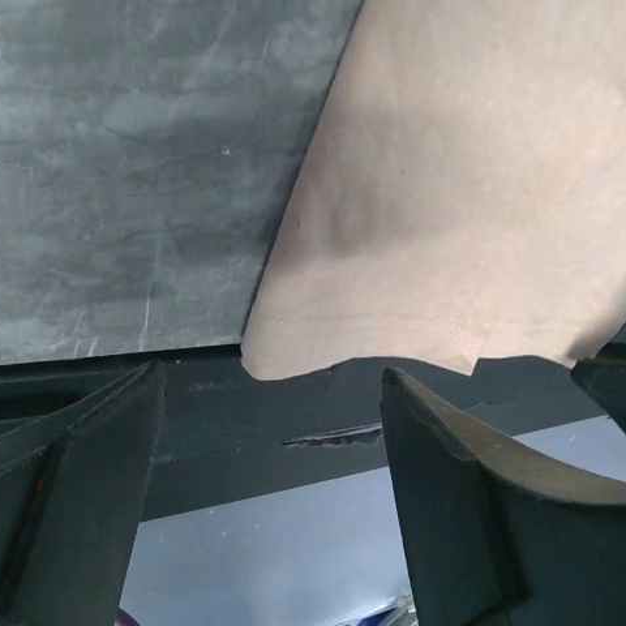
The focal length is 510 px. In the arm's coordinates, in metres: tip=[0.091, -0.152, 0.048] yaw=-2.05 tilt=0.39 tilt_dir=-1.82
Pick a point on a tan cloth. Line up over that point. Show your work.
Tan cloth: at (504, 183)
Where the gripper would land: (229, 283)
Error right in the image ≈ 0.106 m
Error up in the image ≈ 0.019 m
Image right, in the arm's axes = (cos(yaw), sin(yaw)) = (cos(-2.05), sin(-2.05)) = (-0.461, -0.887)
Image up, in the arm's axes = (-sin(yaw), cos(yaw)) = (0.887, -0.461)
Move = error right × image right + error up × image up = 0.106 × (-0.461, -0.887) + 0.019 × (0.887, -0.461) = (-0.032, -0.103) m
Goal = tip + move = (0.091, -0.152) + (-0.032, -0.103) = (0.059, -0.255) m
Length of the move = √((-0.032)² + (-0.103)²) = 0.108 m
Lined up before the move (within 0.02 m)? 0.108 ≥ 0.02, so no
